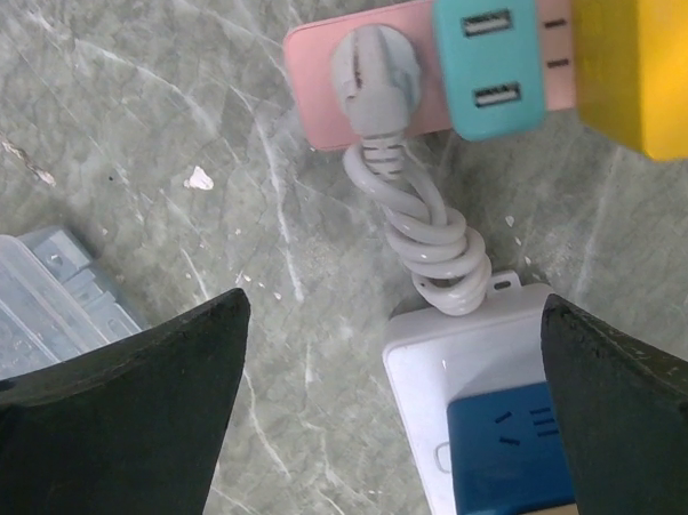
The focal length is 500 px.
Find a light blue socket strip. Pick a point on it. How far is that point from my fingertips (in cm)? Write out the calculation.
Where the fingertips would meet: at (394, 302), depth: about 14.9 cm
Light blue socket strip: at (492, 58), depth: about 13.1 cm
Forward = object depth - fingertip depth = 13.1 - 14.9 = -1.8 cm
Right of the fingertips: about 2.7 cm
Down from the fingertips: about -6.7 cm
Straight-line distance = sqrt(forward^2 + right^2 + down^2) = sqrt((-1.8)^2 + 2.7^2 + (-6.7)^2) = 7.4 cm
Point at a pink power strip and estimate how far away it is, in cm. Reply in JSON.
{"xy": [313, 40], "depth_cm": 16.5}
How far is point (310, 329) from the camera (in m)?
0.23
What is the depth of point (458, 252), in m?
0.18
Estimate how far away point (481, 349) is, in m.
0.20
